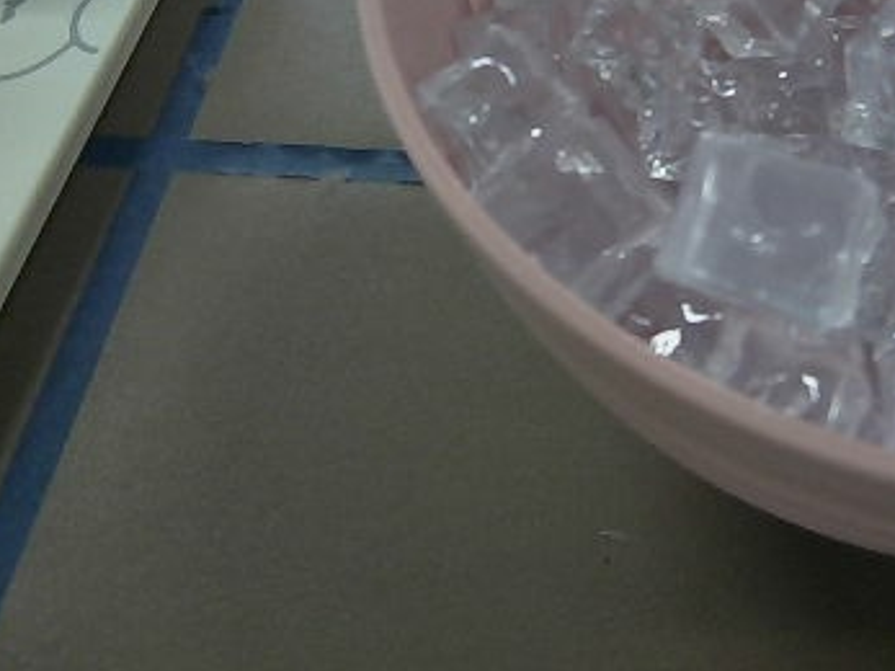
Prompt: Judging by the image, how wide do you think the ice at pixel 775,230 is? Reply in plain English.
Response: 2.6 cm or so.

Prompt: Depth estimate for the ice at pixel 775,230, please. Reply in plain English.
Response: It's 15.8 cm away.

